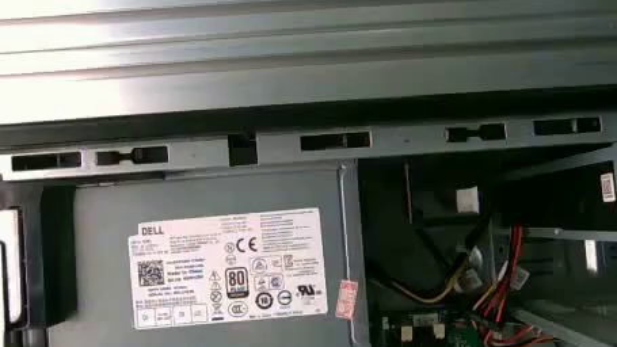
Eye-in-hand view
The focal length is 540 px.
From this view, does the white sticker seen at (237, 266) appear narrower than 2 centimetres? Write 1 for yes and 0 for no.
0
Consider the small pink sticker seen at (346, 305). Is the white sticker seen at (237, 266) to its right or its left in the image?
left
